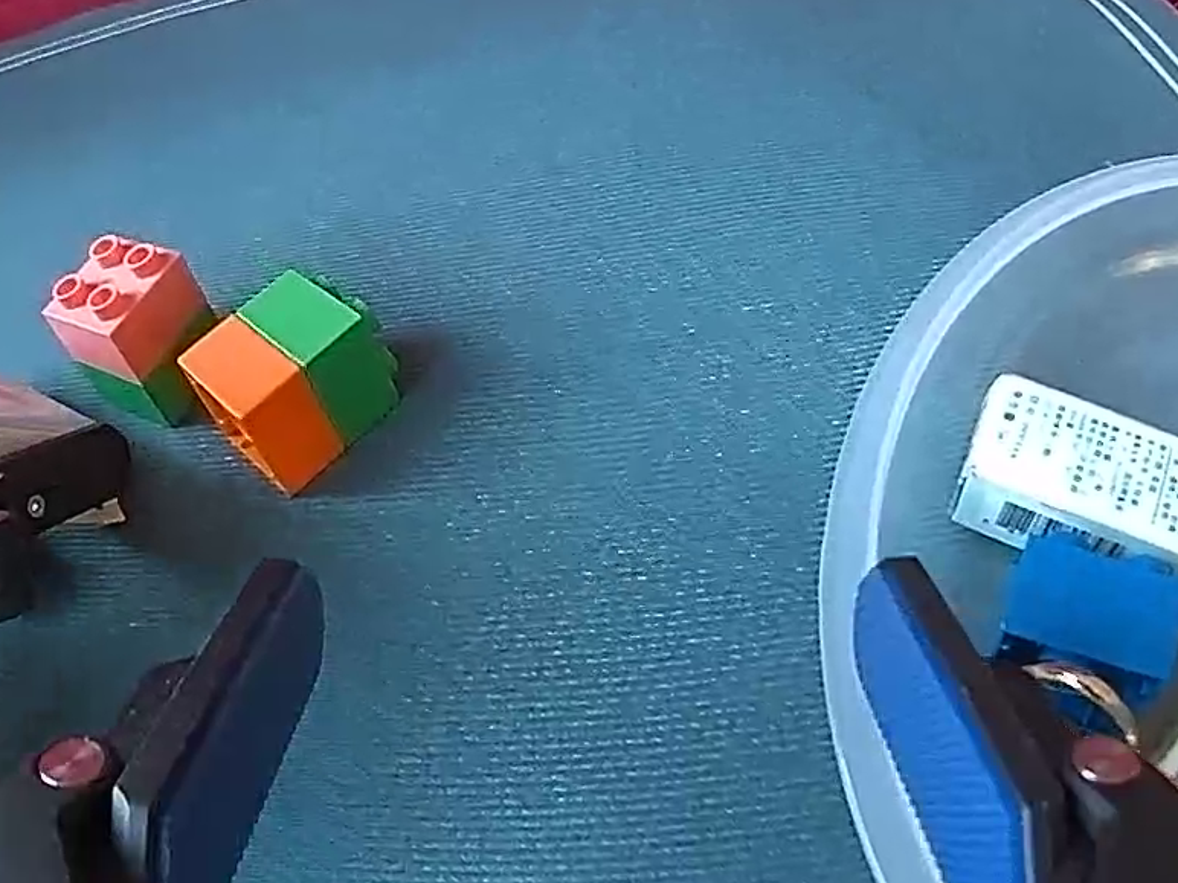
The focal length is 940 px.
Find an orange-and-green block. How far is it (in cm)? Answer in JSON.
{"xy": [293, 377], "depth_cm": 20.5}
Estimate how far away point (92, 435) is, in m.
0.201
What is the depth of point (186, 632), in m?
0.194
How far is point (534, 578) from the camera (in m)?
0.194
